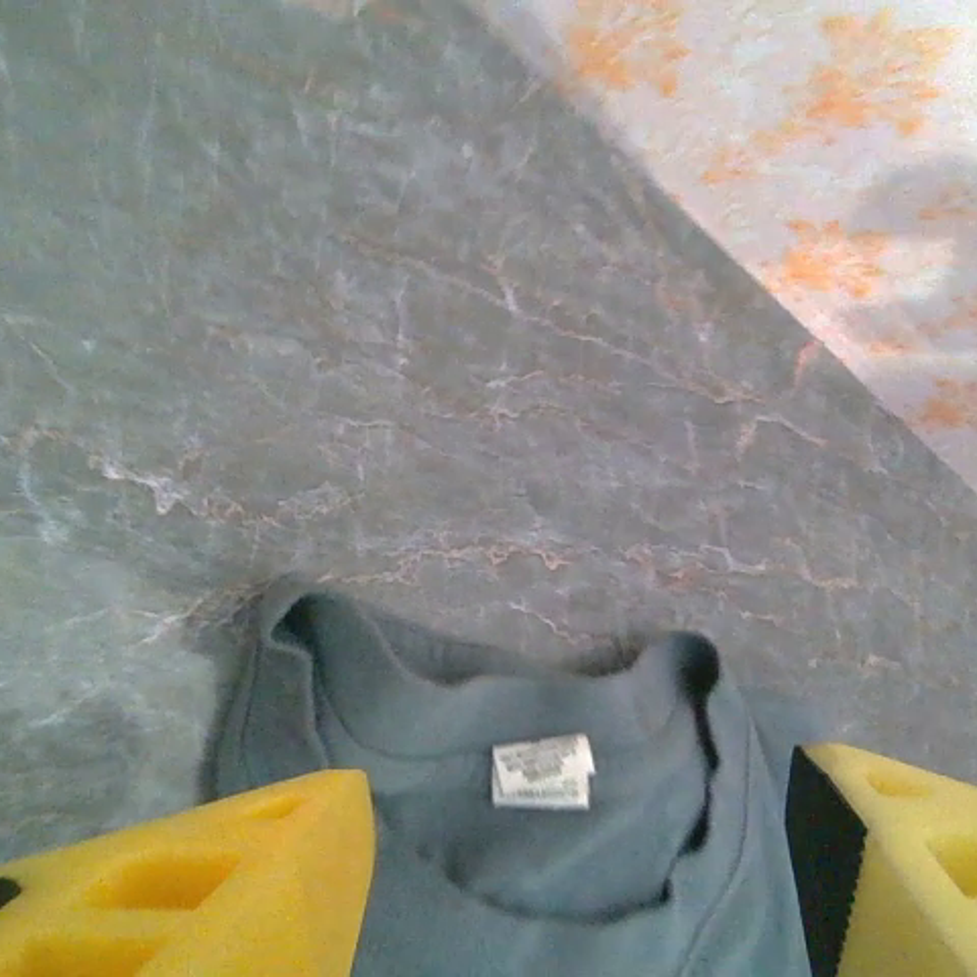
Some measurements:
**Question:** Teleop check — nudging the hand 22 centimeters forward, would it still be short of the small white label at (x=544, y=772)?
Options: No | Yes
**Answer:** No

**Question:** How much reach is still needed along the approach axis to get level with the grey cloth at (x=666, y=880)?
Options: 9.3 centimeters | 16.3 centimeters | 5.3 centimeters | 3.0 centimeters
**Answer:** 9.3 centimeters

**Question:** In the photo, does the grey cloth appear to the left of the hand?
Options: Yes | No
**Answer:** No

**Question:** How far vertically does the grey cloth sit from the gripper's forward line, in the gripper's own frame?
Options: down 13.4 centimeters | up 13.4 centimeters
**Answer:** down 13.4 centimeters

**Question:** how much left or right till im lined up with the small white label at (x=544, y=772)
Measure in centimetres.
**Answer:** left 0.9 centimeters

